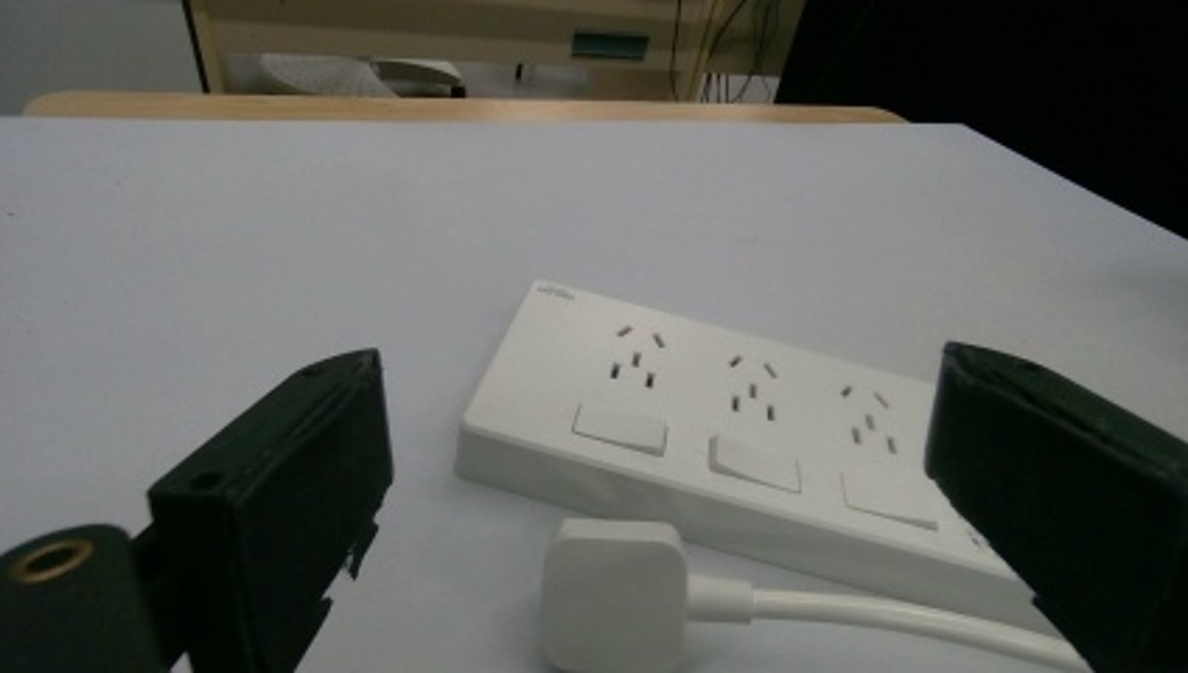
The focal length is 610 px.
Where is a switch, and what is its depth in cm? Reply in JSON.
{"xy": [741, 461], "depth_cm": 19.2}
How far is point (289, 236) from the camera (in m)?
0.284
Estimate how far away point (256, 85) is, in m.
1.582
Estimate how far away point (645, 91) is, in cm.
172.8
